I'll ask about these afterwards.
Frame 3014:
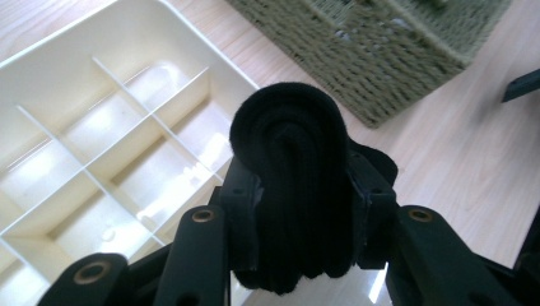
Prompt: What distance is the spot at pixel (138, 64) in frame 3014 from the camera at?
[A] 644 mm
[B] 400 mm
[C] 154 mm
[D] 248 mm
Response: [D]

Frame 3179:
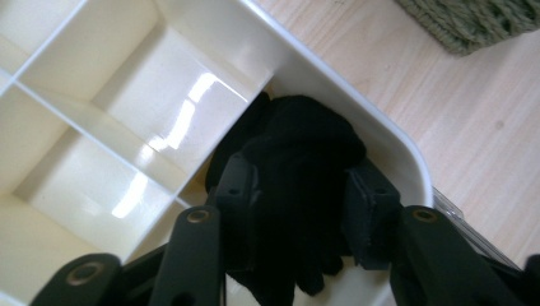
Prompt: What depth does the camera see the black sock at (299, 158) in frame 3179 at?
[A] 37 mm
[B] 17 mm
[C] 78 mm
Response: [C]

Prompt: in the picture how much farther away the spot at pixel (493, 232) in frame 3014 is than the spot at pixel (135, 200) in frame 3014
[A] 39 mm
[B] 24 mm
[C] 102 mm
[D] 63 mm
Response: [D]

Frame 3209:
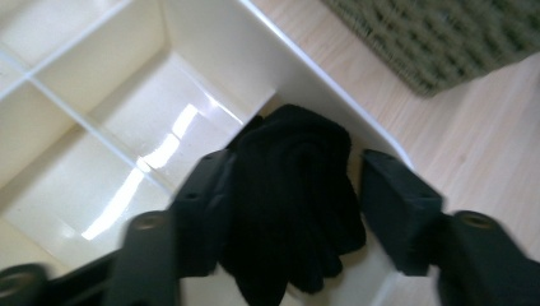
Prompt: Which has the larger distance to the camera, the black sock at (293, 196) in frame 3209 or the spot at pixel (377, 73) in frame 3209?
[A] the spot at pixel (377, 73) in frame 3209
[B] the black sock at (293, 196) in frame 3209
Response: [A]

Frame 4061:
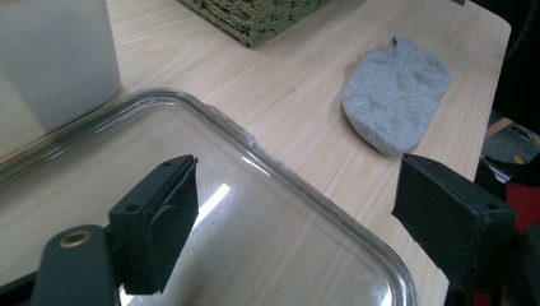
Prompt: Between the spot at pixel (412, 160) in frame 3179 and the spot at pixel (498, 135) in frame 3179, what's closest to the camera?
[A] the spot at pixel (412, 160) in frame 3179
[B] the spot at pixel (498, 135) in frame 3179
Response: [A]

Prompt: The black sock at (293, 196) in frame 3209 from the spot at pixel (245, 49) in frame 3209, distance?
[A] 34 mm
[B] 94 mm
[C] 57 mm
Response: [C]

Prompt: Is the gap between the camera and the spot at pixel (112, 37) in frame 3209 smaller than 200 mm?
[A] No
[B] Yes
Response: [B]

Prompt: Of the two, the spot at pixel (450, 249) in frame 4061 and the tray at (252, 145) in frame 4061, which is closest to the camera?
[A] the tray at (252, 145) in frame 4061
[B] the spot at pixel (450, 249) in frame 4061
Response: [B]

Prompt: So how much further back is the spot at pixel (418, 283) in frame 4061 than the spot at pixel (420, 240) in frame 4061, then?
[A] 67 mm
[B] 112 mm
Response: [A]

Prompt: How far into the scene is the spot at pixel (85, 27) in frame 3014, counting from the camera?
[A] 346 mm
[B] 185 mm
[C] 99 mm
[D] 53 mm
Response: [B]

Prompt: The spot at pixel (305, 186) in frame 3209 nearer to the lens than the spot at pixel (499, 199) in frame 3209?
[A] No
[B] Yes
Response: [B]

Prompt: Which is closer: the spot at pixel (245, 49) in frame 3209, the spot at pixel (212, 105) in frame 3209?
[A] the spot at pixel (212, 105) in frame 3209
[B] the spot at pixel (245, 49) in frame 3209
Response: [B]

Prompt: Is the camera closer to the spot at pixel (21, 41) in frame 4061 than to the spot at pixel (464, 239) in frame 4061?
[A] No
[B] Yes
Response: [A]

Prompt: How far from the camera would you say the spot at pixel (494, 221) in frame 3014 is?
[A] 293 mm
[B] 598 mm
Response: [A]

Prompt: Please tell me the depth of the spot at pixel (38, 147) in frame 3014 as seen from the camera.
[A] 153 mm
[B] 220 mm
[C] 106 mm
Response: [B]

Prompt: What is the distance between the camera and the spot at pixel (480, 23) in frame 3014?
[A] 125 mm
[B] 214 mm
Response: [B]

